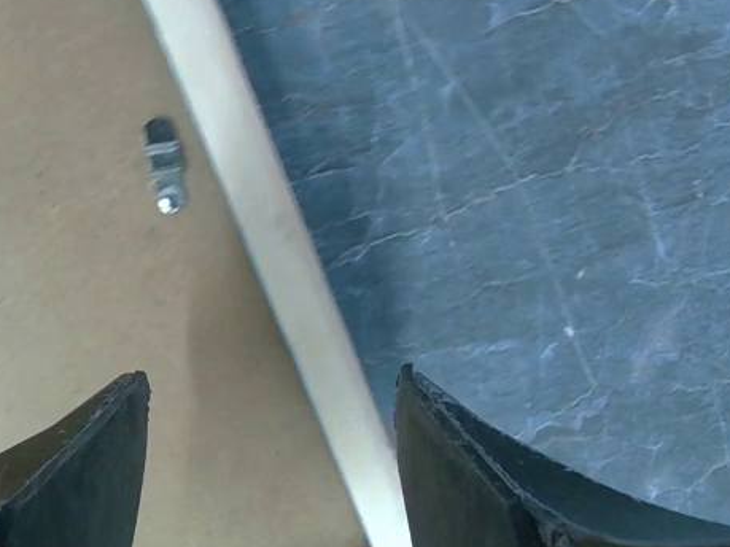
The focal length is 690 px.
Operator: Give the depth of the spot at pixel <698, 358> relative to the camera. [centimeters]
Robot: 21.5 centimeters
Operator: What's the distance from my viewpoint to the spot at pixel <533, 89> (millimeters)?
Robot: 193 millimeters
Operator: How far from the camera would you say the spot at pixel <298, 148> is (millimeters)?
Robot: 182 millimeters
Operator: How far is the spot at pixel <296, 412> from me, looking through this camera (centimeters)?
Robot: 19.2 centimeters
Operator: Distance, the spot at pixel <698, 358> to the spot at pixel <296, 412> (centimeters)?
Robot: 12.0 centimeters
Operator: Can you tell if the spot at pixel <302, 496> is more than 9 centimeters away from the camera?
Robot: yes
